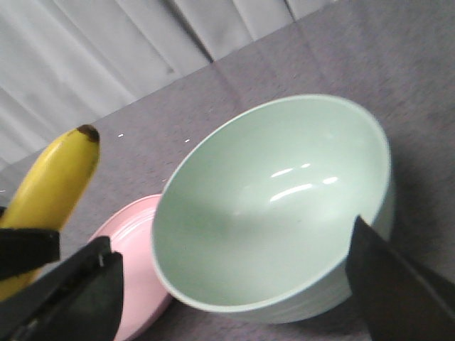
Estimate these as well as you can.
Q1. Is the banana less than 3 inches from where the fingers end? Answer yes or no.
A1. No

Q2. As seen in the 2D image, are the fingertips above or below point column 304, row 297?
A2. Above

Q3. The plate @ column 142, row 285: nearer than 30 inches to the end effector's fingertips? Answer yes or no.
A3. Yes

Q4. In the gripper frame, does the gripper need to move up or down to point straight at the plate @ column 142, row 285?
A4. Down

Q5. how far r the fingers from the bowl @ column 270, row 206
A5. Approx. 9.7 inches

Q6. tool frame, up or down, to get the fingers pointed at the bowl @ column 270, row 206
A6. Down

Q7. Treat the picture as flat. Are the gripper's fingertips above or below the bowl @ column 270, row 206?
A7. Below

